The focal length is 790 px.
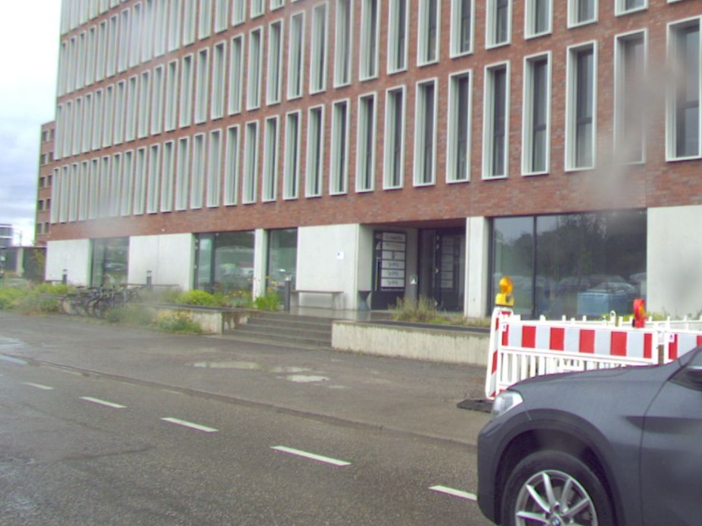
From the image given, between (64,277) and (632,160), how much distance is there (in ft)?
92.0

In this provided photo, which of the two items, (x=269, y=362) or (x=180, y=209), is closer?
(x=269, y=362)

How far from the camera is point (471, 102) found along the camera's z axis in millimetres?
20440

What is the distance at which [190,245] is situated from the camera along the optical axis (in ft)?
108

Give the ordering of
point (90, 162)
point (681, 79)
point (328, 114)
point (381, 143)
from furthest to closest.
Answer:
1. point (90, 162)
2. point (328, 114)
3. point (381, 143)
4. point (681, 79)

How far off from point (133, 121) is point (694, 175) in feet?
93.9

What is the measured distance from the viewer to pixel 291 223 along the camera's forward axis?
2722 cm

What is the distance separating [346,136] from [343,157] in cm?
102

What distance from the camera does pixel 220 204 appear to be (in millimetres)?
31204

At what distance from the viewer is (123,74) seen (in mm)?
39147

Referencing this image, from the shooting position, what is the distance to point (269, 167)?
2870 cm

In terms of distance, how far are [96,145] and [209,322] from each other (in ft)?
74.6

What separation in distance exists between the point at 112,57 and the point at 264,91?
14963 millimetres

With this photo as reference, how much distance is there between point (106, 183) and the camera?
4041 cm

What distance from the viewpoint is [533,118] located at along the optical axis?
751 inches

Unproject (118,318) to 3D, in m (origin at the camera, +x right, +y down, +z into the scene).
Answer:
(-6.80, 1.58, 25.08)

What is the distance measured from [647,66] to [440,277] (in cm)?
907

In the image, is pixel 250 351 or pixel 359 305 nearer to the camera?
pixel 250 351

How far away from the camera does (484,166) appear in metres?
20.0

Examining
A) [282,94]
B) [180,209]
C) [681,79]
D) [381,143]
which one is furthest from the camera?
[180,209]

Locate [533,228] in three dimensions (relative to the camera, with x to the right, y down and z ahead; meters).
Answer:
(5.08, -0.91, 21.40)

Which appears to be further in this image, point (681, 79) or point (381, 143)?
point (381, 143)

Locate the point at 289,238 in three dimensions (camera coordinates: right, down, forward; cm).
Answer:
(-217, -87, 2957)
